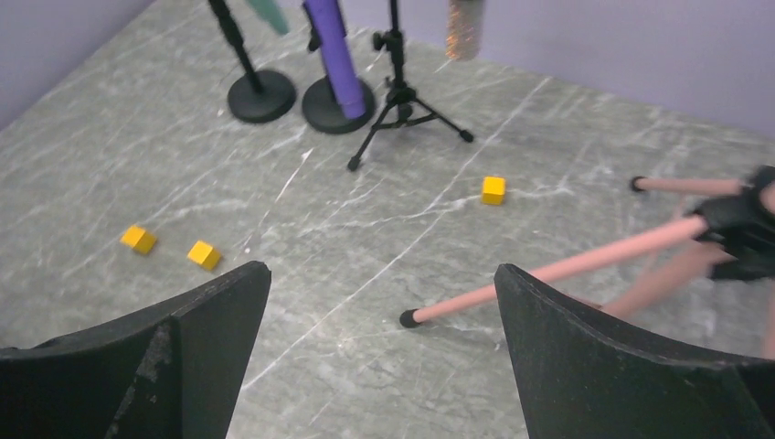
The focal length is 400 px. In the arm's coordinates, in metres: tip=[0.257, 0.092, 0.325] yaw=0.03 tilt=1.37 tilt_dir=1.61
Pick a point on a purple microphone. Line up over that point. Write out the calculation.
Purple microphone: pixel (348, 93)
Where the gripper would land: (415, 377)
Gap right in the image ≈ -0.068 m
Gap up in the image ≈ 0.306 m
Image right, in the arm's axes = (cos(yaw), sin(yaw)) = (cos(0.03), sin(0.03)) = (1.000, 0.030)
Image up, in the arm's axes = (-sin(yaw), cos(yaw)) = (-0.030, 1.000)
Move = gap right × image right + gap up × image up = -0.068 × (1.000, 0.030) + 0.306 × (-0.030, 1.000) = (-0.077, 0.304) m
Target = tip + move = (0.257, 0.092) + (-0.077, 0.304) = (0.180, 0.396) m
Length of the move = √((-0.077)² + 0.304²) = 0.314 m
Lined up to begin with (within 0.02 m)? 0.314 ≥ 0.02, so no
